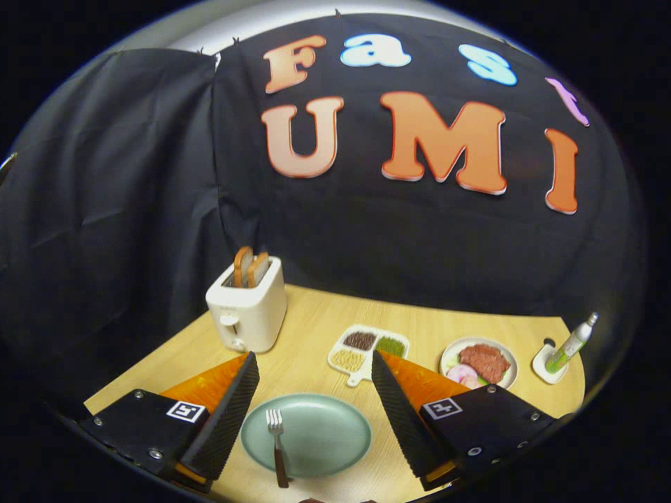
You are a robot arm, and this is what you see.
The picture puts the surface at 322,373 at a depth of 40.8 cm.
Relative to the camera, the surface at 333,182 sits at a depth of 66.5 cm.
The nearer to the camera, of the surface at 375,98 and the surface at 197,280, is the surface at 375,98.
